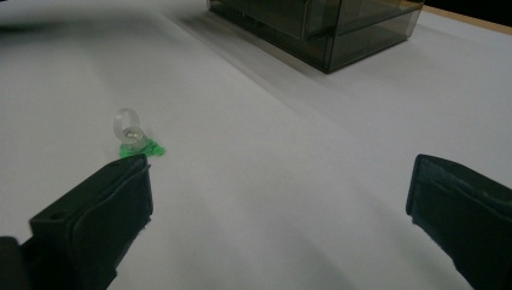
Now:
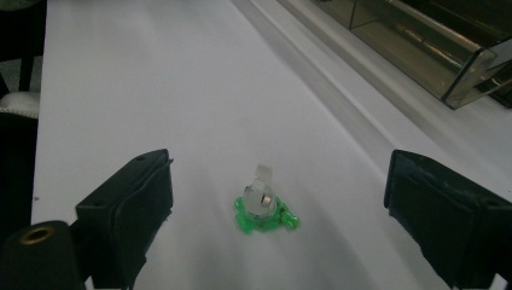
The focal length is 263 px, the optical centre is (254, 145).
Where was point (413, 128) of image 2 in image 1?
[259, 92]
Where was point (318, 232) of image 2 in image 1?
[177, 154]
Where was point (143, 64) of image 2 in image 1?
[62, 77]
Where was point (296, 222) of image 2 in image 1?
[163, 151]
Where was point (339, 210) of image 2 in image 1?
[196, 141]
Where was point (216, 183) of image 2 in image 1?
[109, 138]
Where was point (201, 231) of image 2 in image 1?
[93, 165]
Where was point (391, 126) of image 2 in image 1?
[244, 92]
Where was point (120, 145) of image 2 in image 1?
[36, 126]
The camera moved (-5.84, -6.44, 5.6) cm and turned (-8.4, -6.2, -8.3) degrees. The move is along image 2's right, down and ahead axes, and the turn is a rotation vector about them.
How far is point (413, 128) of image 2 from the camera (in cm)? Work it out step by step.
Match in image 1: (259, 92)
Lens distortion: small
Without the rotation = (259, 92) rotated by (8.4, 6.2, 8.3) degrees = (299, 53)
Parallax in x = 299 - 413 = -114 px
Pixels from centre = 299 - 254 = 45 px
Depth = (focal length * move right - pixels from centre * move ahead) / parallax = (263 * (-5.84) - 45 * 5.6) / (-114) = (-1535.92 - 252) / (-114) = -1787.92 / (-114) = 15.7 cm
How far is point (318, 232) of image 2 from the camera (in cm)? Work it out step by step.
Match in image 1: (177, 154)
Lens distortion: small
Without the rotation = (177, 154) rotated by (8.4, 6.2, 8.3) degrees = (209, 107)
Parallax in y = 107 - 232 = -125 px
Pixels from centre = 107 - 145 = -38 px
Depth = (focal length * move down - pixels from centre * move ahead) / parallax = (263 * (-6.44) - (-38) * 5.6) / (-125) = (-1693.72 - (-212.8)) / (-125) = -1480.92 / (-125) = 11.8 cm
